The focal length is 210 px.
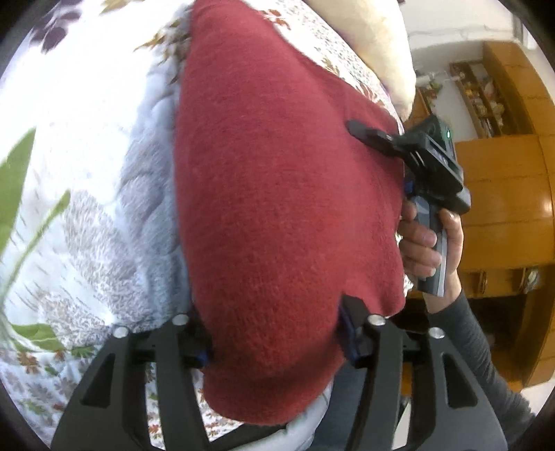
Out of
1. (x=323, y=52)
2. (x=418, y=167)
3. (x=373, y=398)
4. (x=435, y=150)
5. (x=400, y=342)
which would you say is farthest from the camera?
(x=323, y=52)

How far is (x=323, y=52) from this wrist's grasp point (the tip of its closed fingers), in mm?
417

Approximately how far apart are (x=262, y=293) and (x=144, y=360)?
0.197 ft

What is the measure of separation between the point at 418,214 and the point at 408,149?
6.9 centimetres

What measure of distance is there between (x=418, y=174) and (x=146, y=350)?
0.20 metres

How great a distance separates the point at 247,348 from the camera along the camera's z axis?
7.1cm

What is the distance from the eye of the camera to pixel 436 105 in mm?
1732

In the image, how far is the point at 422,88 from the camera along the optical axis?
1.72 metres

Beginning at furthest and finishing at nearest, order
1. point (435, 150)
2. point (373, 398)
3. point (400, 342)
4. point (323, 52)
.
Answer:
point (323, 52) > point (435, 150) > point (400, 342) > point (373, 398)

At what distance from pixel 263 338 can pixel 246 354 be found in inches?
0.40

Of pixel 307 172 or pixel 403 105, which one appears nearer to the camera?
pixel 307 172

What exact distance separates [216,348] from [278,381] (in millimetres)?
30

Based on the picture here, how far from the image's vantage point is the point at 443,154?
0.11 meters

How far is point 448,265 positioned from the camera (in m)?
0.15

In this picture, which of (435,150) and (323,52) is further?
(323,52)

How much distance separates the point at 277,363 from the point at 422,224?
163mm

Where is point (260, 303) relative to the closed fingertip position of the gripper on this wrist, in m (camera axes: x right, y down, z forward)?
(-0.006, -0.008, -0.058)

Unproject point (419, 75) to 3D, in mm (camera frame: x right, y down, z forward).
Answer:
(1515, -1649, 1455)

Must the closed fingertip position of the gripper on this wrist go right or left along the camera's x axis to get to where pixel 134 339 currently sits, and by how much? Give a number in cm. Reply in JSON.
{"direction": "left", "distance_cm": 6.1}

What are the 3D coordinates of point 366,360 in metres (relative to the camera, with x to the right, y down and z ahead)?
(0.034, 0.052, 0.066)

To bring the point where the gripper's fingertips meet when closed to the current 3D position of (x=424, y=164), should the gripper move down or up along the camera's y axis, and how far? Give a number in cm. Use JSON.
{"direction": "up", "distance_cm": 8.1}

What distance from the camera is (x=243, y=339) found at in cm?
7.1

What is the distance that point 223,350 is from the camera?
7.4cm

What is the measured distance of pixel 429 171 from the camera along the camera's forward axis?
0.419 ft

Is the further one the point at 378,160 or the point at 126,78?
the point at 378,160

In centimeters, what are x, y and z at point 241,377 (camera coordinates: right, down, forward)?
(-1.6, 6.3, 7.2)

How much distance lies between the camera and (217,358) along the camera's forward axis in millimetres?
75
